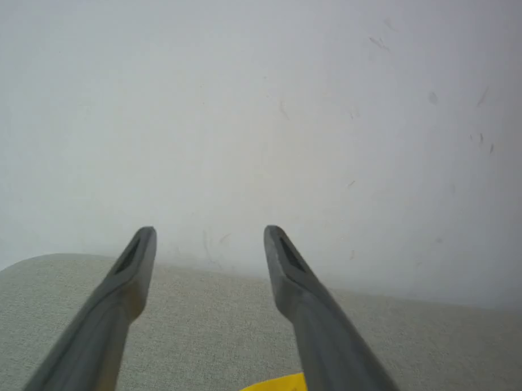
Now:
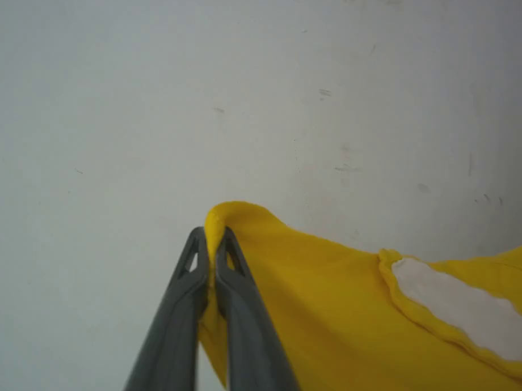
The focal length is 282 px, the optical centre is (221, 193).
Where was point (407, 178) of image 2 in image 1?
[396, 58]
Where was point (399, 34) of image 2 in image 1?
out of view
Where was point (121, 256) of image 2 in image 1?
[130, 43]
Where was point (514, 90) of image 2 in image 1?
[514, 14]
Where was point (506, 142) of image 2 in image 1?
[490, 59]
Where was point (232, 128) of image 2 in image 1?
out of view
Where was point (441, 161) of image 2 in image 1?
[430, 53]
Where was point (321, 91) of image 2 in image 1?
out of view
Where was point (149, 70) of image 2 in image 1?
out of view
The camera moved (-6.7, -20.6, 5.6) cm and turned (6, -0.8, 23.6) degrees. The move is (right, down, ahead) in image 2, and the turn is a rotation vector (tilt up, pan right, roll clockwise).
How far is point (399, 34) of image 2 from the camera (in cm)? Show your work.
Same point in image 1: out of view, so can't triangulate
Depth by eye ≈ 29.4 cm
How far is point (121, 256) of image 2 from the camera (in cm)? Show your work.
Same point in image 1: (130, 43)
Lens distortion: small
Without the rotation = (130, 43) rotated by (-6, 0.8, -23.6) degrees = (94, 124)
Parallax in y = 124 - 256 = -132 px
Pixels from centre = 124 - 193 = -69 px
Depth = (focal length * move down - pixels from centre * move ahead) / parallax = (282 * (-20.6) - (-69) * 5.6) / (-132) = (-5809.2 - (-386.4)) / (-132) = -5422.8 / (-132) = 41.1 cm
